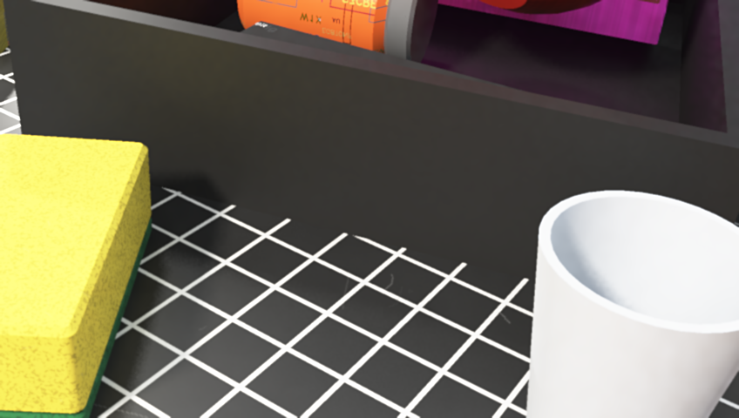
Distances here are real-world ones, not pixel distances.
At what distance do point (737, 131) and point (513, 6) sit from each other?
164 mm

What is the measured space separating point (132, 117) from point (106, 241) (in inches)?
4.05

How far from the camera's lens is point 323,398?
293mm

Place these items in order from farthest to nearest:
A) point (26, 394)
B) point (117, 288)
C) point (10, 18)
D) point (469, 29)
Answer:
point (469, 29)
point (10, 18)
point (117, 288)
point (26, 394)

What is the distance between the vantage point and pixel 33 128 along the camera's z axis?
1.308 ft

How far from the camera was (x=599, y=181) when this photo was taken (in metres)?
0.33

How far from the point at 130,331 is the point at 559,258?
5.92 inches

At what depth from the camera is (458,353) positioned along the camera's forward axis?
318mm

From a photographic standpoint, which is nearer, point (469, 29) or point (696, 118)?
point (696, 118)

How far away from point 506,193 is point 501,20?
0.947ft

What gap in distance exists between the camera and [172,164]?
38.5cm

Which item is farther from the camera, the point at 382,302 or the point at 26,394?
the point at 382,302

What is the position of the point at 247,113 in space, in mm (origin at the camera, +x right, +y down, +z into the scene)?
(-49, -39, 360)

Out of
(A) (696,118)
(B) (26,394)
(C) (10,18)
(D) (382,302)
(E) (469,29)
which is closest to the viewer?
(B) (26,394)

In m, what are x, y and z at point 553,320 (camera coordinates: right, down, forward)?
(0.050, 0.030, 0.241)

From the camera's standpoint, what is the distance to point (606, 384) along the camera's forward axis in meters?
0.24

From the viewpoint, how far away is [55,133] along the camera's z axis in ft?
1.30

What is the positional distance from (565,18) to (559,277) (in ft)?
1.14

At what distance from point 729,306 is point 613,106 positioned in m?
0.26

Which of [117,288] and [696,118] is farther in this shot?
[696,118]

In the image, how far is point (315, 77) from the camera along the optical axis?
343 mm

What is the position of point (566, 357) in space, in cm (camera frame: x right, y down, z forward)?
(5.3, 4.0, 24.2)

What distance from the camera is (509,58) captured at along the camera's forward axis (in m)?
0.55
